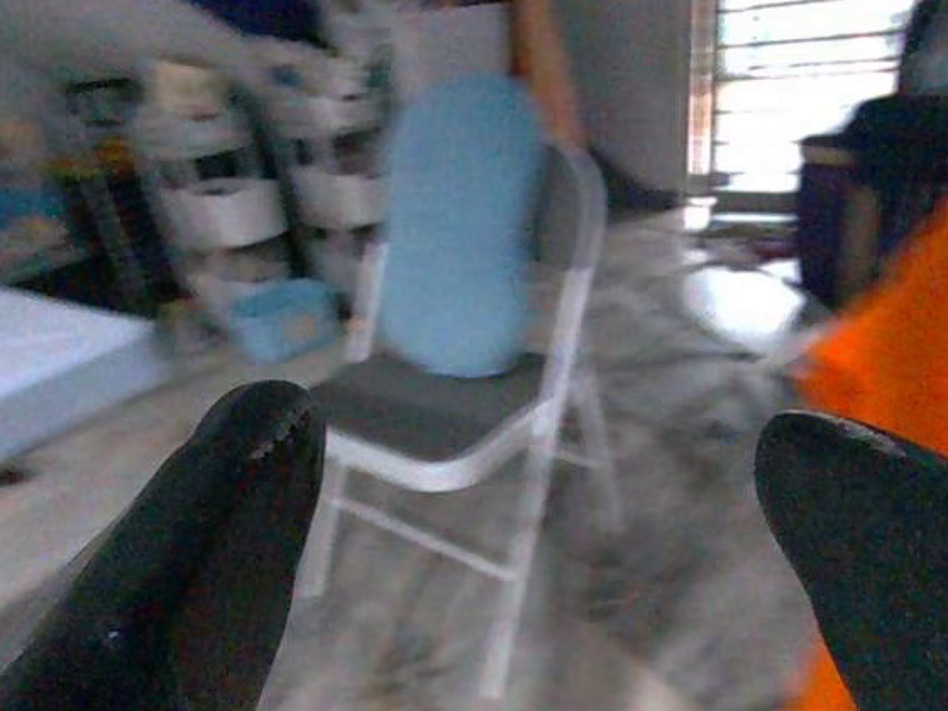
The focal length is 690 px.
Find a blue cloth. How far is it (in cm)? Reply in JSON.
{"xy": [468, 154], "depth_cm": 91.5}
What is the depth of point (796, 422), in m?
0.093
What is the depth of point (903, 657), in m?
0.073
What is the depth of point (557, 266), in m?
0.906
